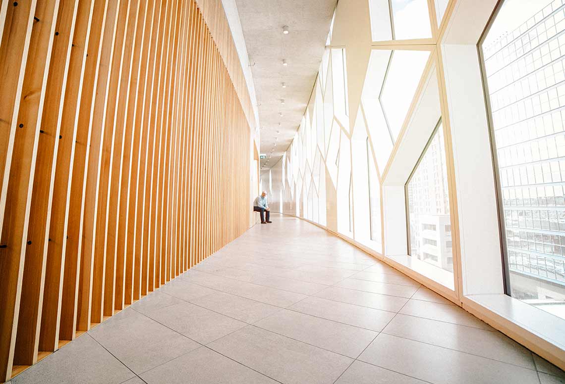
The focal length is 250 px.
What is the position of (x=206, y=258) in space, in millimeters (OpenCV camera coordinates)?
(-994, 871, 3307)

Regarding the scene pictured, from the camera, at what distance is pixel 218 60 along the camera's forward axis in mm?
3873

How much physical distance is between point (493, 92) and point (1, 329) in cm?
293

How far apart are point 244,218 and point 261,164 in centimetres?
1560

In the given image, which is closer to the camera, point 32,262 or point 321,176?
point 32,262

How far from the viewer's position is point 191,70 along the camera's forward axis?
2836 mm

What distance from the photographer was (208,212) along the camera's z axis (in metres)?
3.47

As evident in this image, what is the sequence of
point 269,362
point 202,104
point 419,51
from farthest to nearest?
point 202,104
point 419,51
point 269,362

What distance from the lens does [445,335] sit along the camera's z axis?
128cm

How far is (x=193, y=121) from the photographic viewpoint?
2.89 m

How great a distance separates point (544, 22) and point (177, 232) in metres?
3.12

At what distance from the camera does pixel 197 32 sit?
3.02 meters

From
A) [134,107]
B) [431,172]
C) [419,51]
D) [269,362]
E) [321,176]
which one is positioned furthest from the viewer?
[321,176]

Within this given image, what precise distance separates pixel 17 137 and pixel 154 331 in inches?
44.0

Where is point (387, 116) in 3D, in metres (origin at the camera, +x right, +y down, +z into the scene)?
(1.44, -1.04, 3.47)

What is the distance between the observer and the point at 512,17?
1.61 meters

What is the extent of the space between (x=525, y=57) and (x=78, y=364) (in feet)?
9.54

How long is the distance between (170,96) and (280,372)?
235 centimetres

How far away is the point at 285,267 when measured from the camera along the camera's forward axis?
2758 mm

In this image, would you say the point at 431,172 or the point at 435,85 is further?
the point at 431,172

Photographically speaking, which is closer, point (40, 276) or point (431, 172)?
point (40, 276)

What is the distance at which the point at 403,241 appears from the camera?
302 centimetres

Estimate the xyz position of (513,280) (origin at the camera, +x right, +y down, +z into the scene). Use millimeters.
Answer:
(1489, 570, 1630)
